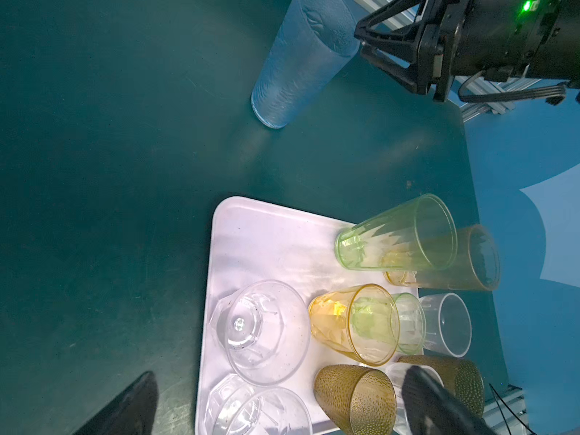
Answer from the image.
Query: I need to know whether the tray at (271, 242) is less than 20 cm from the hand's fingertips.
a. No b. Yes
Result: a. No
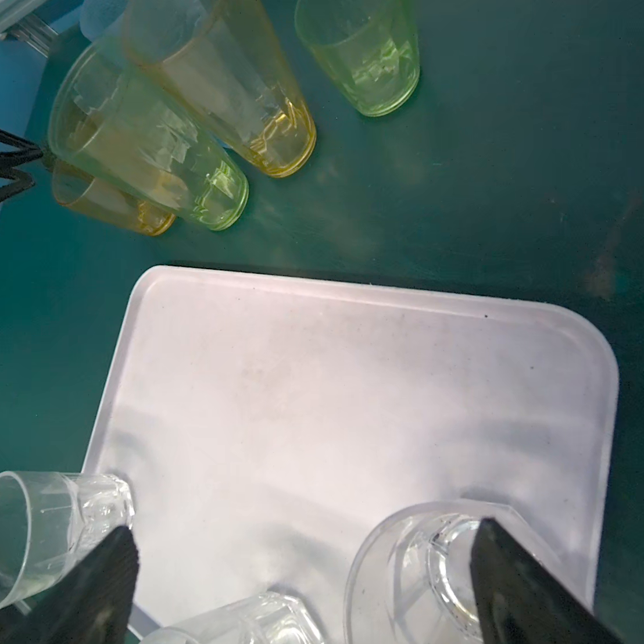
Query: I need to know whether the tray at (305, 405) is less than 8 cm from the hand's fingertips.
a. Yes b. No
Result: b. No
